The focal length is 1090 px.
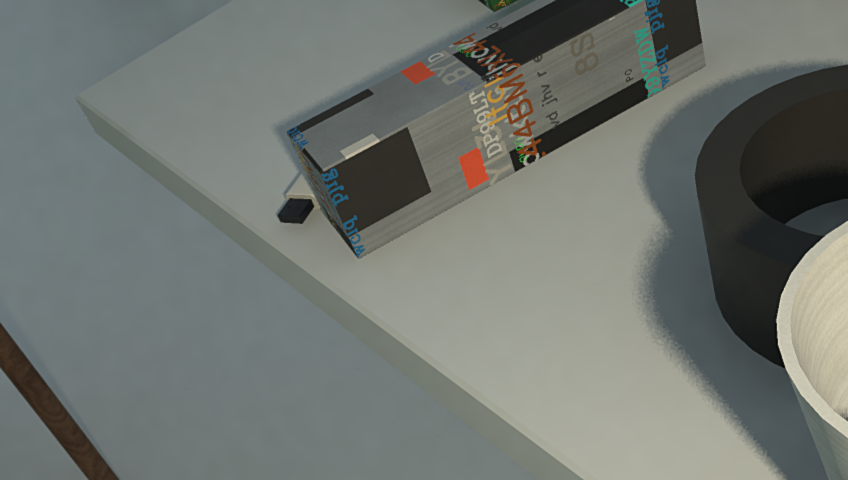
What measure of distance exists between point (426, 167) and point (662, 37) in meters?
0.12

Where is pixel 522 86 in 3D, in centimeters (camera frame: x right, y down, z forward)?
(4.0, -6.3, 44.4)

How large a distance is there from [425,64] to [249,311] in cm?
113.9

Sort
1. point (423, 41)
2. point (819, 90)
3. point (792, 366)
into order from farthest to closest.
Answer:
point (423, 41) → point (819, 90) → point (792, 366)

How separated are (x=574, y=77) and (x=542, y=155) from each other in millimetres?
36

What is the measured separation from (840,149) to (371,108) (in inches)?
7.12

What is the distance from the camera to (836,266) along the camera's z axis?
267mm

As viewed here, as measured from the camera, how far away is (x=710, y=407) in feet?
1.12

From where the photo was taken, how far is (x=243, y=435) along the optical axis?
1.37 metres

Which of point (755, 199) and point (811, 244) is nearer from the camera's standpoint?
point (811, 244)

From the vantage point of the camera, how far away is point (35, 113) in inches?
89.10

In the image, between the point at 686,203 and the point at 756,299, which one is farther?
the point at 686,203

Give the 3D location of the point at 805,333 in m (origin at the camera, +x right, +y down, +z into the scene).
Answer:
(0.091, 0.022, 0.260)

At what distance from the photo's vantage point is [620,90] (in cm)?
46.8

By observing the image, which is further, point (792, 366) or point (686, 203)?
point (686, 203)

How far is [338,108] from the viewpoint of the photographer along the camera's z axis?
45.5 centimetres

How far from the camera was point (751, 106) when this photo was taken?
37.2 cm

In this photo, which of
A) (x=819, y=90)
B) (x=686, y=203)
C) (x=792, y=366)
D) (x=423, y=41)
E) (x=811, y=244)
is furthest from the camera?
(x=423, y=41)

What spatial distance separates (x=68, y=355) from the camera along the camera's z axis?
1.60 metres

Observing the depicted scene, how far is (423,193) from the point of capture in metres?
0.45

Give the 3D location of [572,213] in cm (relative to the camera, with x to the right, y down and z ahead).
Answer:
(5.9, -1.1, 43.4)

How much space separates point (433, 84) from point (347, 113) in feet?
0.12

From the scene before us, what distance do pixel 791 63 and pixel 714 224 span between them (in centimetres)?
16.4
